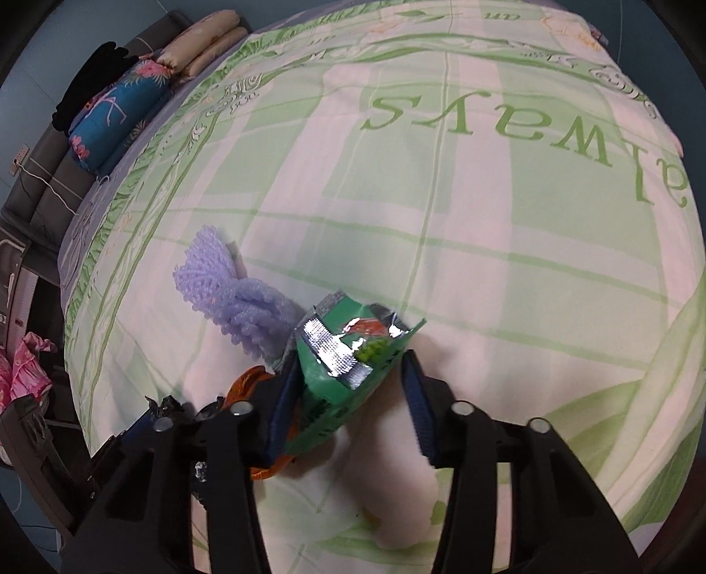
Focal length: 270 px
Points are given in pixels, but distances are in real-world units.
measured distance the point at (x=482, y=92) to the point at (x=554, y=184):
11.7cm
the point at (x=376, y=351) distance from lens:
9.7cm
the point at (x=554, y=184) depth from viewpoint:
13.3cm
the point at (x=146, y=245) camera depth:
30.6cm
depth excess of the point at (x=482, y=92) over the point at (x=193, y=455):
11.6cm
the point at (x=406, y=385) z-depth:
10.3cm
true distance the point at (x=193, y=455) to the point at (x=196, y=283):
14.9cm
